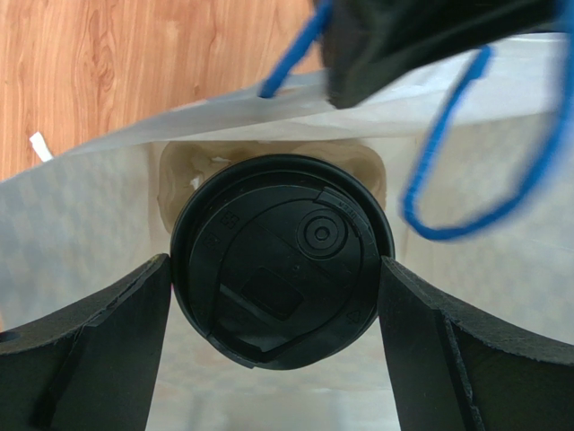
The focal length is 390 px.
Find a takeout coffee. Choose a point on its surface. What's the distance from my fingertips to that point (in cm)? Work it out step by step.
Where the fingertips would meet: at (275, 267), depth ~ 14.9 cm
Takeout coffee: at (282, 256), depth ~ 13.7 cm
Forward = object depth - fingertip depth = 13.7 - 14.9 = -1.2 cm
Right of the fingertips ~ 0.3 cm
Down from the fingertips ~ -0.5 cm
Straight-line distance = sqrt(forward**2 + right**2 + down**2) = sqrt((-1.2)**2 + 0.3**2 + (-0.5)**2) = 1.3 cm
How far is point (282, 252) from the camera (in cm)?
13.6
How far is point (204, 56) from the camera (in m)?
0.406
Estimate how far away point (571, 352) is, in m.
0.064
